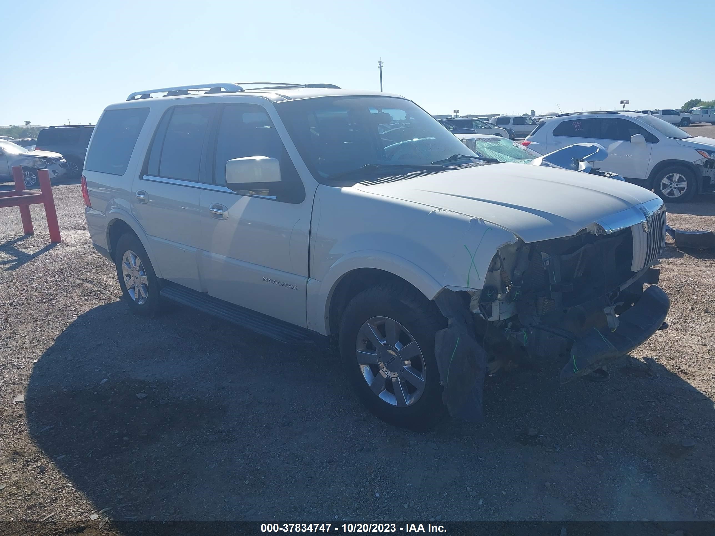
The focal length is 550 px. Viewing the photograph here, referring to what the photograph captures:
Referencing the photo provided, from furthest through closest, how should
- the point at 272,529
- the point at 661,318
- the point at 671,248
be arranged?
the point at 671,248 → the point at 661,318 → the point at 272,529

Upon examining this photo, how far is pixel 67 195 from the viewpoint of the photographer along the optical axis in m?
16.5

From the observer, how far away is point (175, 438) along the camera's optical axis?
3.66 m

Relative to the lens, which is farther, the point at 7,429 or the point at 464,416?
the point at 7,429

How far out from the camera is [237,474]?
3.26 metres

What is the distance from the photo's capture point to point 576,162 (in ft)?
19.8

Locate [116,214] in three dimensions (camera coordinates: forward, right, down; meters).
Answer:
(5.62, -2.47, -0.55)

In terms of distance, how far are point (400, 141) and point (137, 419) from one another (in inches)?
114

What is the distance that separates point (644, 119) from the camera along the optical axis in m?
11.7

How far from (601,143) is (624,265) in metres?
9.54

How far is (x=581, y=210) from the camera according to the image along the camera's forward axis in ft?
10.6

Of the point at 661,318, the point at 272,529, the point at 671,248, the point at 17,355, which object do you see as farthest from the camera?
the point at 671,248

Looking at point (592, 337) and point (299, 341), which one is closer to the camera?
point (592, 337)

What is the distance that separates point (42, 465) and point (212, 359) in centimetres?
163

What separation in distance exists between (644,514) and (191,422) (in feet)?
9.30

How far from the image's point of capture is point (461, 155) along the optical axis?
465cm

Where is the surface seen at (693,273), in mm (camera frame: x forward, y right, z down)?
(6301, 3867, 59)

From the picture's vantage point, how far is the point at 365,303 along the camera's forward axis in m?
3.45

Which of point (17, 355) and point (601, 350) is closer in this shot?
point (601, 350)

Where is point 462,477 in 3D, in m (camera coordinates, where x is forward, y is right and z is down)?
(3.14, 0.60, 1.20)

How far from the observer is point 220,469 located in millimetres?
3312

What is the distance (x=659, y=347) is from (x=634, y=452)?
1615 mm

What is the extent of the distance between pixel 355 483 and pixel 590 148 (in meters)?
4.87
